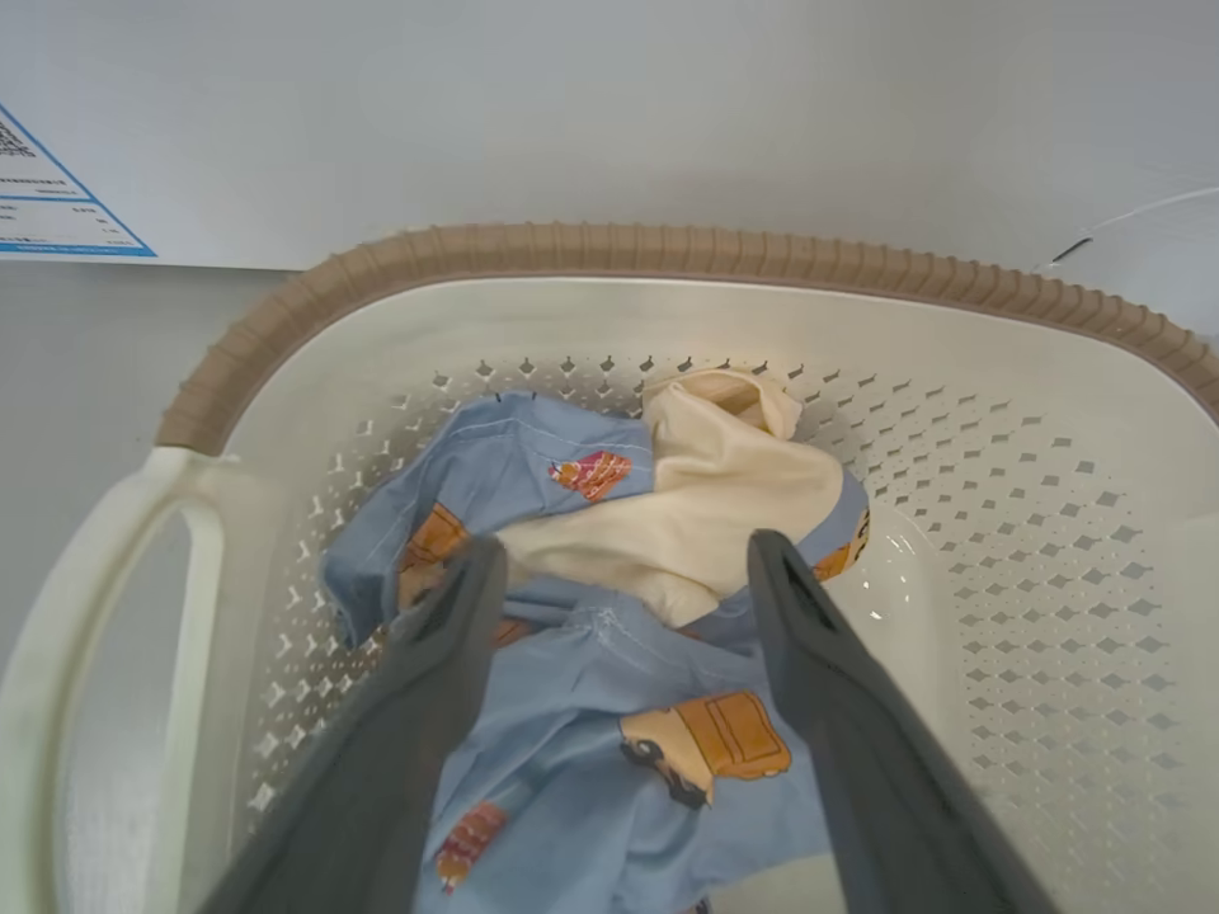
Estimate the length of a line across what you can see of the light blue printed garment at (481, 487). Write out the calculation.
Actual size ≈ 9.2 cm
Edges: (321, 571), (615, 418)
Size in the image = √((615 - 321)² + (571 - 418)²) = 331 px
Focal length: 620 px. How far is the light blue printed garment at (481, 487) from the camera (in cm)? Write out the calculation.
Distance = focal length × actual size / size in the image = 620 × 9.2 / 331 = 17.2 cm
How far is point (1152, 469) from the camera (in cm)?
18.4
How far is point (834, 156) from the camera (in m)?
0.20
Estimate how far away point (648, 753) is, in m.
0.15
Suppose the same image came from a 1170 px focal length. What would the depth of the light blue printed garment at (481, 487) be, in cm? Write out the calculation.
Distance = focal length × actual size / size in the image = 1170 × 9.2 / 331 = 32.5 cm
